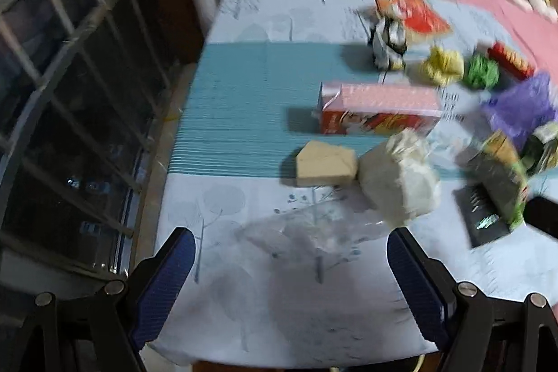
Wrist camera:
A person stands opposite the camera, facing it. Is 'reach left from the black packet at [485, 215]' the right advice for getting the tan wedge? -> No.
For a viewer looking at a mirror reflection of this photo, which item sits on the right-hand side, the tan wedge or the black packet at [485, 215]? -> The tan wedge.
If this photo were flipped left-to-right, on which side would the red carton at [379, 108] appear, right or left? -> Left.
